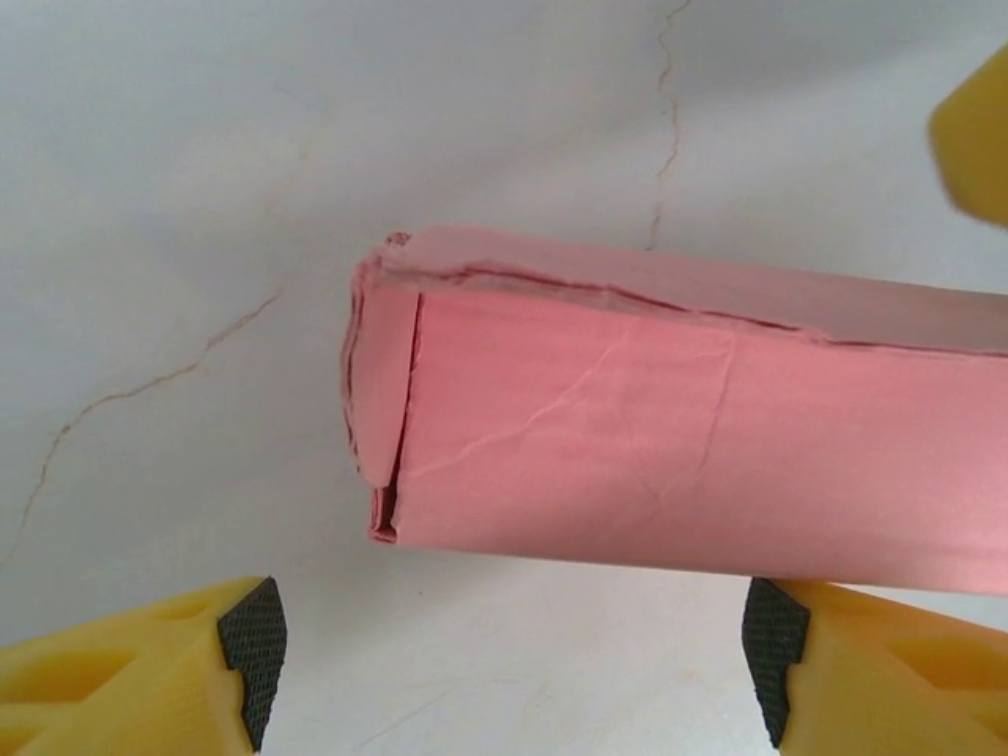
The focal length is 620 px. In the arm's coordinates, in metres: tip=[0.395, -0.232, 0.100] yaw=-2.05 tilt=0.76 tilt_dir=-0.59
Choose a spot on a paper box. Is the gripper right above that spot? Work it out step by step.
Paper box: pixel (678, 426)
Where the gripper would land: (485, 591)
Gap right in the picture: about 0.016 m
Gap up in the picture: about 0.022 m
Picture right, in the arm's axes = (cos(yaw), sin(yaw)) = (cos(-2.05), sin(-2.05)) = (-0.461, -0.887)
Picture up, in the arm's axes = (-sin(yaw), cos(yaw)) = (0.887, -0.461)
Move = gap right * picture right + gap up * picture up = 0.016 * (-0.461, -0.887) + 0.022 * (0.887, -0.461) = (0.012, -0.024) m
Goal = tip + move = (0.395, -0.232) + (0.012, -0.024) = (0.407, -0.256) m
Length of the move = sqrt(0.012^2 + (-0.024)^2) = 0.027 m
Lined up (within 0.02 m)? 0.027 >= 0.02, so no
